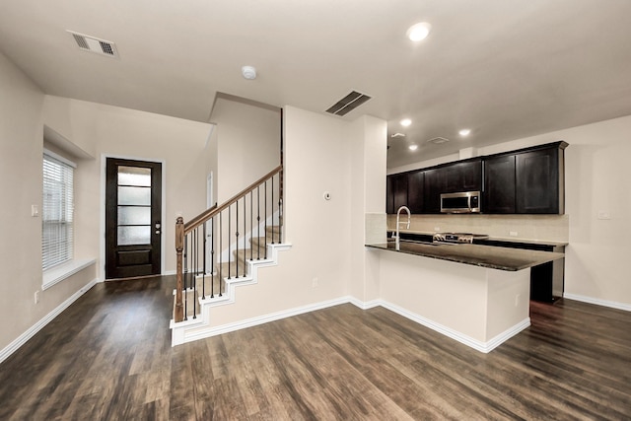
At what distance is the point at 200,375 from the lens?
2043mm

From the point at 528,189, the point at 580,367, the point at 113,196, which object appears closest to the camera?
the point at 580,367

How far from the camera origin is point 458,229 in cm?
540

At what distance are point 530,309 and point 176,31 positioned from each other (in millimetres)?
5176

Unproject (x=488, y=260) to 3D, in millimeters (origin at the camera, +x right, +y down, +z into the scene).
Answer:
(1619, 470, 2299)

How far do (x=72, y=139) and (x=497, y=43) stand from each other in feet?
17.8

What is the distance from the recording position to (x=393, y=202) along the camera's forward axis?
6570mm

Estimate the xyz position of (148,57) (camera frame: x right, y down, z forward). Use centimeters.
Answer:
(-151, -138, 221)

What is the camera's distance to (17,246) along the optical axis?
7.99 ft

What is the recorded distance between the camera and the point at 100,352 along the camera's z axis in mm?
2359

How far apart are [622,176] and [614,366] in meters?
2.87

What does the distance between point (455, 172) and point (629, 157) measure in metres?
2.25

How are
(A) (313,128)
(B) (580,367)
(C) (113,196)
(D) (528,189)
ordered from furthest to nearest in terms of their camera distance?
1. (C) (113,196)
2. (D) (528,189)
3. (A) (313,128)
4. (B) (580,367)

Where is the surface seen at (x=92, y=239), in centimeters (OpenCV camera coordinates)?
(-423, 54, 466)

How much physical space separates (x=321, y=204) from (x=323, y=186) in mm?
256

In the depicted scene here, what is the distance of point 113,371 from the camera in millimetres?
2084

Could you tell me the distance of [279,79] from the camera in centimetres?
255

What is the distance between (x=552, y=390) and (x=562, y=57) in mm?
2751

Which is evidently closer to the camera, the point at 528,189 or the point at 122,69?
the point at 122,69

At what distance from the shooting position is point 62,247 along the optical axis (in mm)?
4062

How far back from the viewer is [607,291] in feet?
11.8

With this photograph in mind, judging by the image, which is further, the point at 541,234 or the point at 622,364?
the point at 541,234
